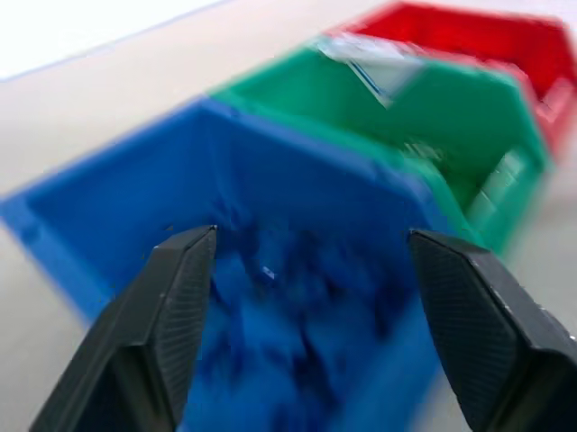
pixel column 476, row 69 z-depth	21.8 cm
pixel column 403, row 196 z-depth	14.6 cm
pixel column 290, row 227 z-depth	21.3 cm
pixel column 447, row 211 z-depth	14.6 cm
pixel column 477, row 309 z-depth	6.7 cm
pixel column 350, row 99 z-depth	27.5 cm
